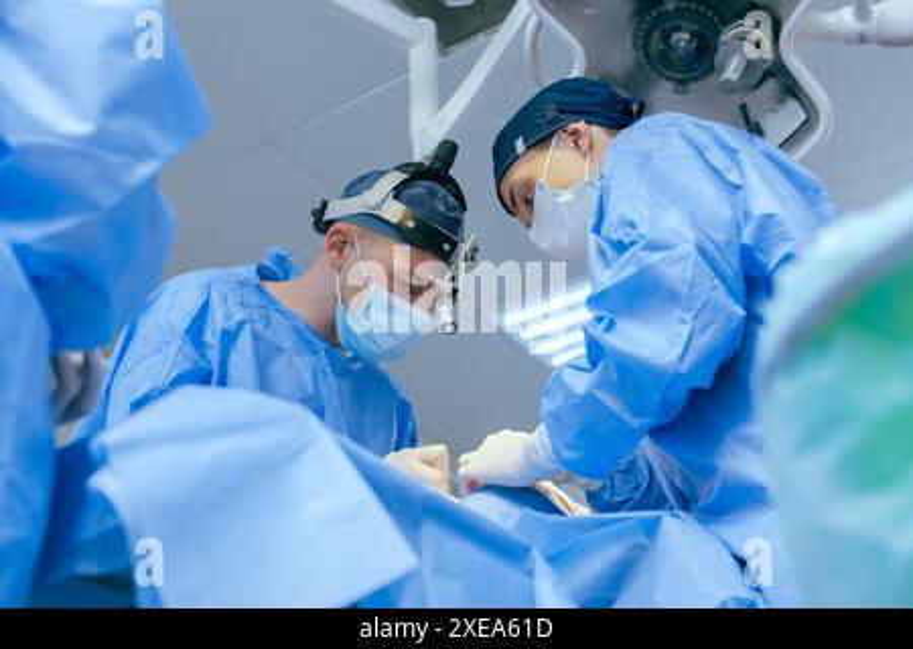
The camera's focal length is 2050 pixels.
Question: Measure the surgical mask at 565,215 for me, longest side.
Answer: 0.21 m

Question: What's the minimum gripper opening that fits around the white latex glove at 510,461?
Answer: 0.09 m

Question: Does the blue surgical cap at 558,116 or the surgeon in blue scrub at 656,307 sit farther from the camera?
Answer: the blue surgical cap

